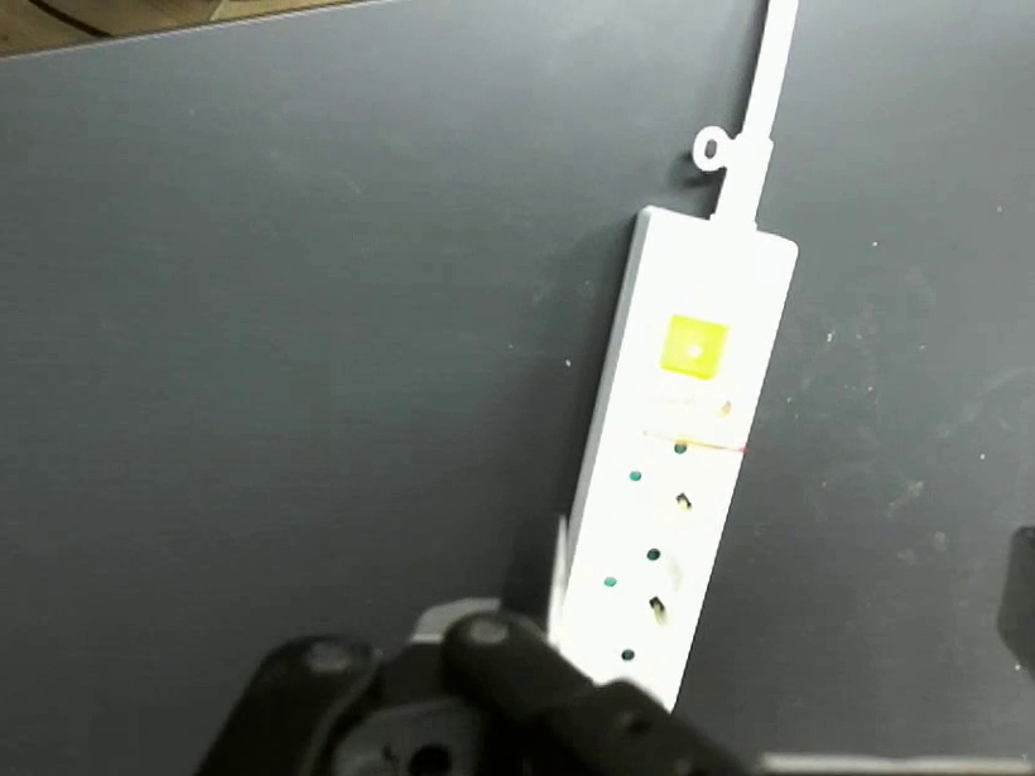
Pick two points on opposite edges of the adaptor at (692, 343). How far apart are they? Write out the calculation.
Physical size ≈ 5.4 cm
Endpoints: (614, 322), (767, 364)
Size in pixels = √((767 − 614)² + (364 − 322)²) = 159 px
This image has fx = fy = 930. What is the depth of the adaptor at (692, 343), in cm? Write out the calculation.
Distance = focal length × physical size ÷ size in pixels = 930 × 5.4 ÷ 159 = 31.6 cm
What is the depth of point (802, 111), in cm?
32.7
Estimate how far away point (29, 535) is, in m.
0.342
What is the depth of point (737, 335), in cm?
31.0
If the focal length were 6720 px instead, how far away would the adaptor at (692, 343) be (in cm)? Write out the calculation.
Distance = focal length × physical size ÷ size in pixels = 6720 × 5.4 ÷ 159 = 228.2 cm
